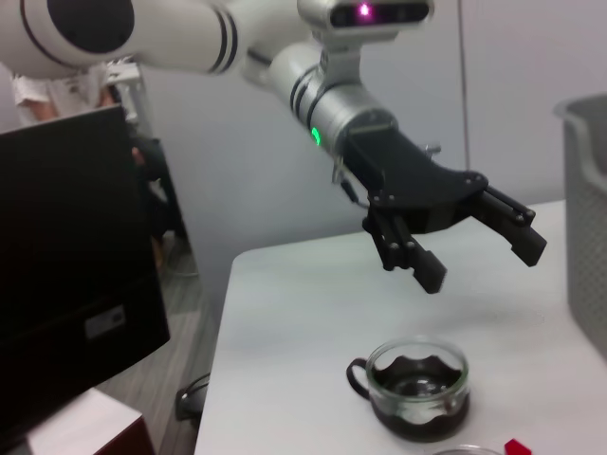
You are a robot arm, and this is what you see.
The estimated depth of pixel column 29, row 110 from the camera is 244.7 centimetres.
